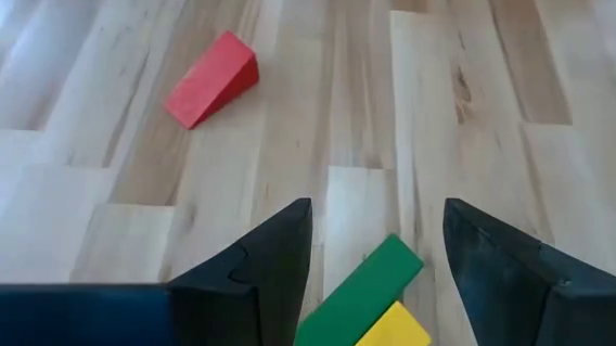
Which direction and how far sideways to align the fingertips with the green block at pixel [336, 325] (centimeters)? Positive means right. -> -1.6
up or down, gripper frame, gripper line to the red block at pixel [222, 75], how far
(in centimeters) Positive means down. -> -2.6
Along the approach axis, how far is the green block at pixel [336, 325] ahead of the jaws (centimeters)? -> 3.5
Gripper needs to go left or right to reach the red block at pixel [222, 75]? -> left
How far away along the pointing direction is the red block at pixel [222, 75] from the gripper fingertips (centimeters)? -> 13.3
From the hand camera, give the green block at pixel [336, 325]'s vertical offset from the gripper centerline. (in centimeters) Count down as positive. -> +8.1
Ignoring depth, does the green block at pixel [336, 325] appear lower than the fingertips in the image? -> yes
